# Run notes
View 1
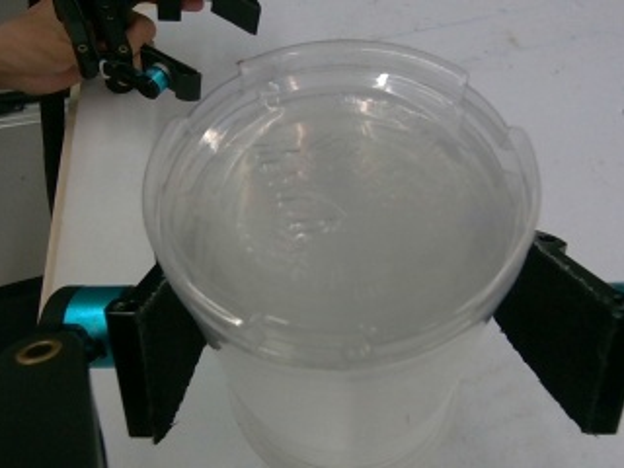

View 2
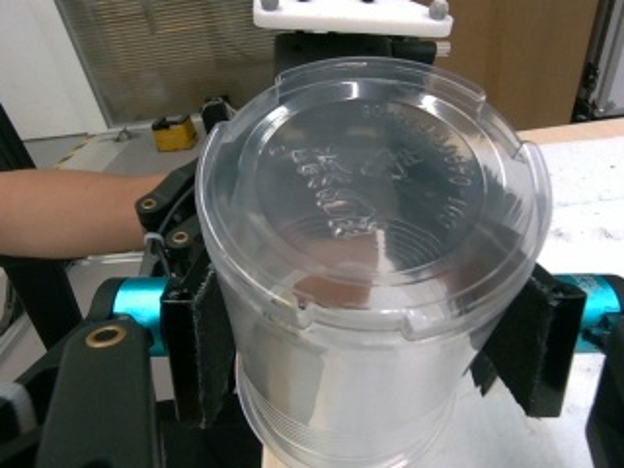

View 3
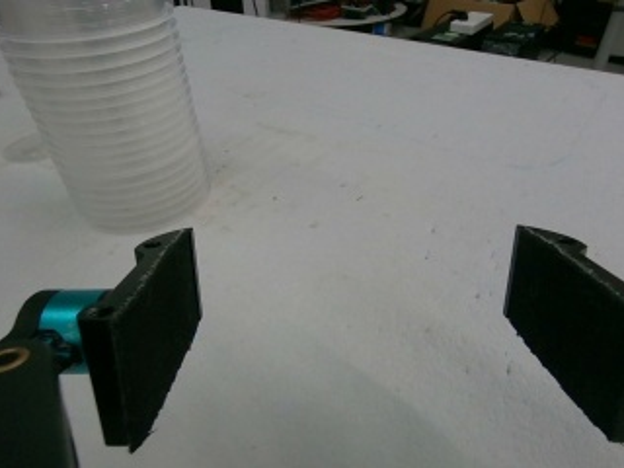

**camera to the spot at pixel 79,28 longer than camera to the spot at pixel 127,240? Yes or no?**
No

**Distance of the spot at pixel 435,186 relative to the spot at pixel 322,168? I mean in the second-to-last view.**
0.022 m

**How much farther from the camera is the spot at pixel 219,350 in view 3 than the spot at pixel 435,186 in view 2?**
0.071 m

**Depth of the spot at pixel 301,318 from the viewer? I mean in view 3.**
0.164 m

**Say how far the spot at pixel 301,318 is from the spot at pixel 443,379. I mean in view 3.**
0.055 m

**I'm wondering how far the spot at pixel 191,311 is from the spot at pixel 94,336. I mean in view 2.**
0.016 m

